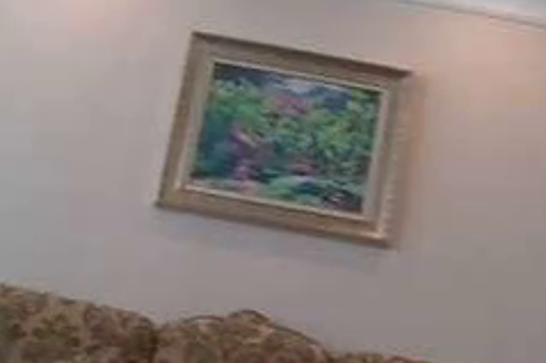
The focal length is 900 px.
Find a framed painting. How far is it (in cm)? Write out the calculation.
Pixel: (284, 135)
Edge pixels: (177, 119), (400, 159)
Size in pixels = sqrt((400 - 177)^2 + (159 - 119)^2) = 227 px
Actual size ≈ 80.5 cm
Distance = focal length * actual size / size in pixels = 900 * 80.5 / 227 = 319.2 cm
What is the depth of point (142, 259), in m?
3.07
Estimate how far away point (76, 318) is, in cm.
270.6
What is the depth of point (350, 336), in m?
3.05
